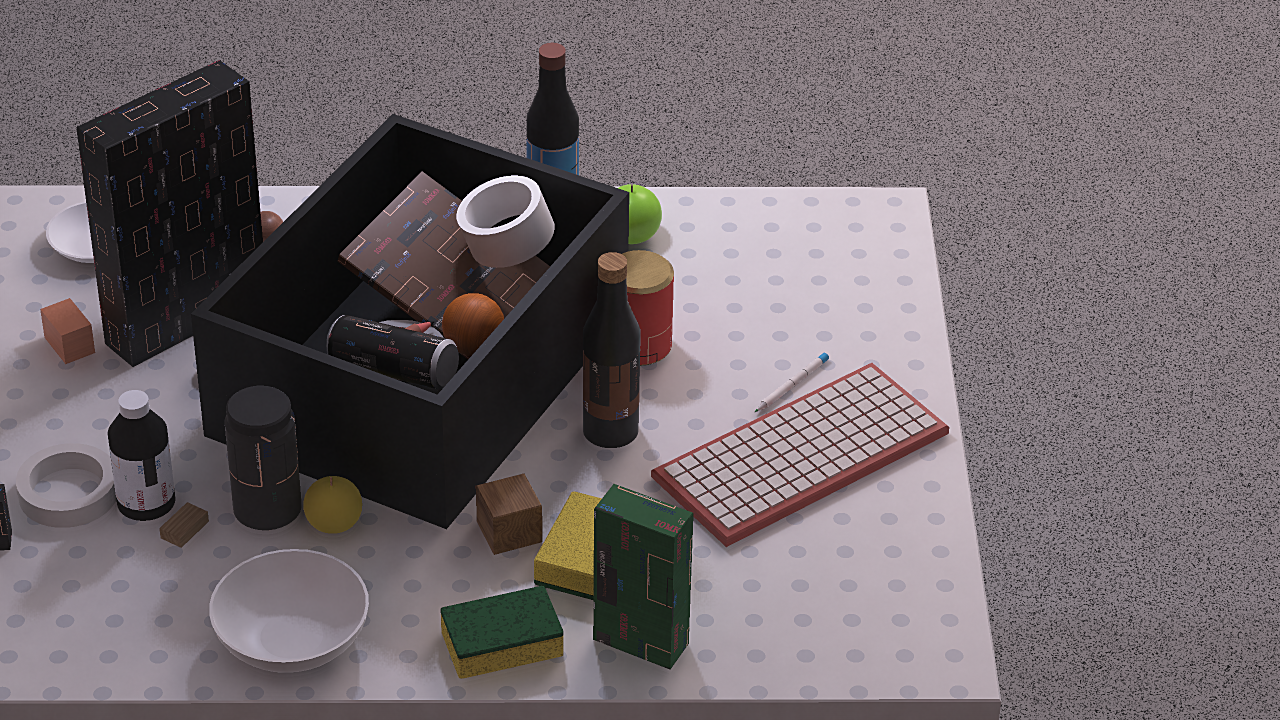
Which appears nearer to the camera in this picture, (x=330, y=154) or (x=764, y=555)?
(x=764, y=555)

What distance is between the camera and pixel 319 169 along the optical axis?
4754 mm

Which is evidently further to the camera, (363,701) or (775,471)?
(775,471)

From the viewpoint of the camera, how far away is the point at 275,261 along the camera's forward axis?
319.7 centimetres

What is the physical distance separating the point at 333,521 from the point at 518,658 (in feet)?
0.850

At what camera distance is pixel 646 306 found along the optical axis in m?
3.243

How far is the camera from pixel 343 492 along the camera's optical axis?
3.064 meters

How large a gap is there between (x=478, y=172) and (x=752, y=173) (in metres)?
1.473

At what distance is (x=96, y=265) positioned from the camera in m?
3.240

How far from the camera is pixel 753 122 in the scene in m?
4.867

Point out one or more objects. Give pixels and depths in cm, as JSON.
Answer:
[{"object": "ball", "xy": [470, 321], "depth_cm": 315.9}, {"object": "box", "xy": [169, 205], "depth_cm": 320.0}]

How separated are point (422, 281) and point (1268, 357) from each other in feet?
5.478

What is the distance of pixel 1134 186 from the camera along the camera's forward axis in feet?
15.588

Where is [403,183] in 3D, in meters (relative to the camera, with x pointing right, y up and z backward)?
(-0.268, 0.200, -3.404)

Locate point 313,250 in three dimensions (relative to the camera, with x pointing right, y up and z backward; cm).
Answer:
(-35.5, 11.9, -326.8)

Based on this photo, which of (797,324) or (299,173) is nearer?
(797,324)

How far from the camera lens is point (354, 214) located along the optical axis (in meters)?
3.330

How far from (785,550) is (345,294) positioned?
24.47 inches
